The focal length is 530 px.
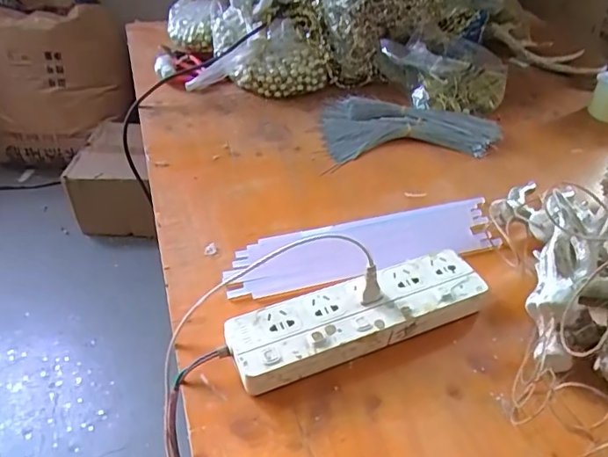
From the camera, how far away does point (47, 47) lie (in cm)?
163.3

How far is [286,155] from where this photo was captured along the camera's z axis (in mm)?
779

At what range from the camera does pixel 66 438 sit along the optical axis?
1083 mm

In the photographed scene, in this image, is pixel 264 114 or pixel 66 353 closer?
pixel 264 114

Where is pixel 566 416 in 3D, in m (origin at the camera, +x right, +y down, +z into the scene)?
(0.219, 0.157, 0.445)

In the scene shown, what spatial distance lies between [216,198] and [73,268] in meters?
1.00

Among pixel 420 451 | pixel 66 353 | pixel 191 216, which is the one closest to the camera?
pixel 420 451

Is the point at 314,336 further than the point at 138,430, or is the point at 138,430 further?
the point at 138,430

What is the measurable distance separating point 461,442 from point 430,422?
0.093ft

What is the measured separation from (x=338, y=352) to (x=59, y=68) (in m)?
1.59

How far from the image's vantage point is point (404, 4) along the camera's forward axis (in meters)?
0.89

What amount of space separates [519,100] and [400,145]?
0.29 m

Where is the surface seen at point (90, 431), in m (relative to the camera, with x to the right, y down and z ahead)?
(-0.439, 0.417, 1.093)

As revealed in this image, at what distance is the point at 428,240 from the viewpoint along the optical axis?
0.65 metres

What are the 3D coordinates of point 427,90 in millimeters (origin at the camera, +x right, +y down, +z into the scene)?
(207, -232, 893)

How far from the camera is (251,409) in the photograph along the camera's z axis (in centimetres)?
45.0

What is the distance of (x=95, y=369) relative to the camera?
1.23 meters

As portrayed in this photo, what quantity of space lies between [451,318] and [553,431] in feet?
0.43

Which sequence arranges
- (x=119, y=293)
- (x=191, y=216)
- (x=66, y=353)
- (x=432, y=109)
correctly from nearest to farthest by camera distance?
(x=191, y=216) → (x=432, y=109) → (x=66, y=353) → (x=119, y=293)

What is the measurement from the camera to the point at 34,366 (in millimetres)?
1223

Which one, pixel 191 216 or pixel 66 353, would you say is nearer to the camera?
pixel 191 216

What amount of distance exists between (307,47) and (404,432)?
0.70 metres

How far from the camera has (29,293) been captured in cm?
140.0
